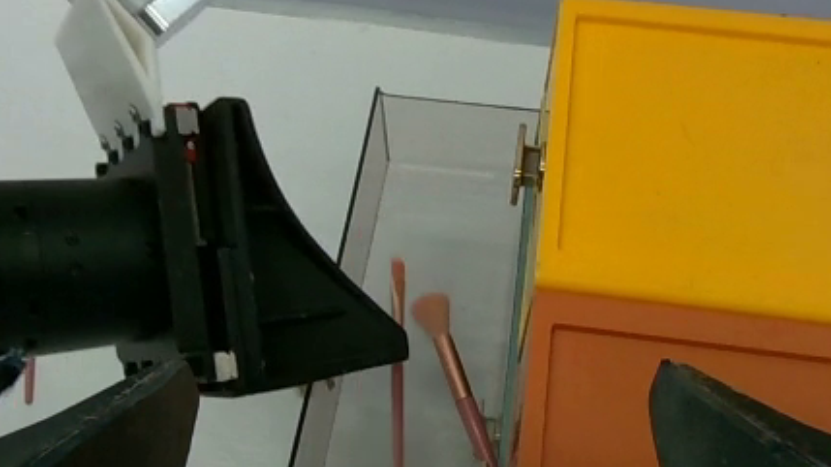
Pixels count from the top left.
The remaining forward travel before the fingers are even with the brush at (430, 311) is 19.3cm.
Laterally, the brush at (430, 311) lies away from the gripper tips by 0.7cm to the right.
